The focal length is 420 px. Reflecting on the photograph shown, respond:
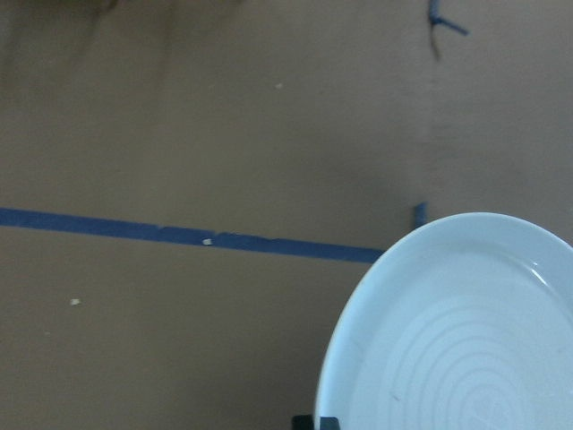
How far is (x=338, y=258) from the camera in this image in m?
0.271

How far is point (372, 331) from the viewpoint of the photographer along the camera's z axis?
0.185 m

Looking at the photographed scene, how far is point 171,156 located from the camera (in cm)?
25.6

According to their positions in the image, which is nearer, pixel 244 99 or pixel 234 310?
pixel 234 310

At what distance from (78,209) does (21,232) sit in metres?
0.032

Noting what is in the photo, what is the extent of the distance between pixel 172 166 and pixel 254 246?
7.1cm

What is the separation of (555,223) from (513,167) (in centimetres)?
5.4

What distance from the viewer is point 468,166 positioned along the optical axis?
0.303 meters

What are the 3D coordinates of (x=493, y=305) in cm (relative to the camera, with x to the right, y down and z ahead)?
(10.2, 4.3, 20.4)

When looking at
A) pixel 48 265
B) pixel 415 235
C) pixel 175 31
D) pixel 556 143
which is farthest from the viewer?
pixel 556 143

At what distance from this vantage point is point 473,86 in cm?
31.4

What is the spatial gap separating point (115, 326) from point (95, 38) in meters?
0.175

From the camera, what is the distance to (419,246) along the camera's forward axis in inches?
7.50

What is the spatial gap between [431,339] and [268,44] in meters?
0.211

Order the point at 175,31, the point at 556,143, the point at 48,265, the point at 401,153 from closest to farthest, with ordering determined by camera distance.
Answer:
the point at 48,265
the point at 175,31
the point at 401,153
the point at 556,143

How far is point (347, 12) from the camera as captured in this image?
0.298 metres

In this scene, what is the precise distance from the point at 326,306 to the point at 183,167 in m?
0.125

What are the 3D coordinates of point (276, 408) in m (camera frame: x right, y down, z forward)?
(-0.006, 0.114, 0.247)

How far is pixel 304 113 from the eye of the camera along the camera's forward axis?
28.0 cm

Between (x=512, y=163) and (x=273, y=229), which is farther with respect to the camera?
(x=512, y=163)

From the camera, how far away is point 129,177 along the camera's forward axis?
24.9 centimetres

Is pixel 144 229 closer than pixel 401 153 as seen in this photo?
Yes

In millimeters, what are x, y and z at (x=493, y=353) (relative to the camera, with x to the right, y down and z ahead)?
(100, 66, 201)
